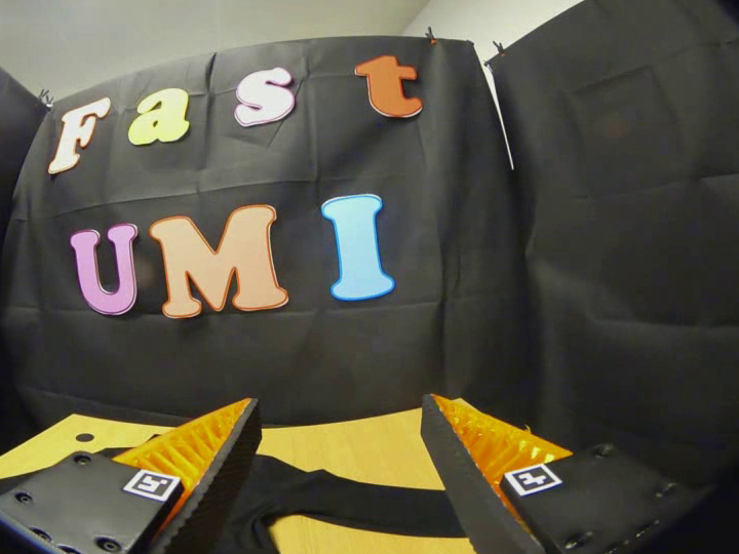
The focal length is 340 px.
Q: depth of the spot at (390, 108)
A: 896 mm.
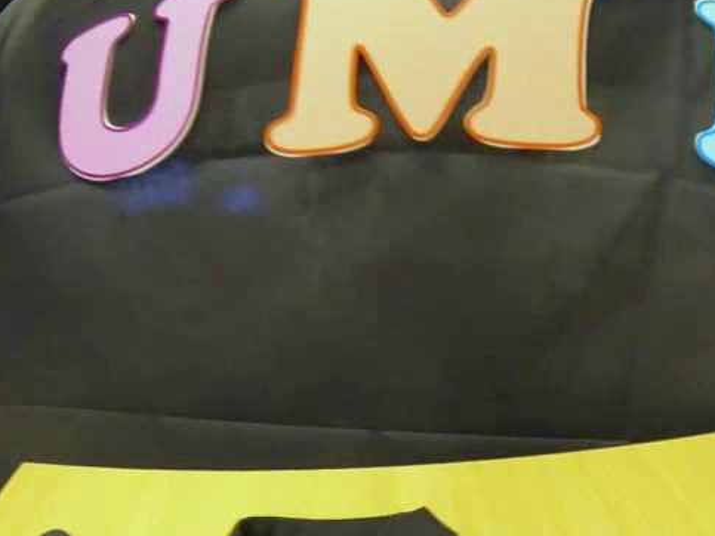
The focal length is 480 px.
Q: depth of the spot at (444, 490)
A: 381 mm.
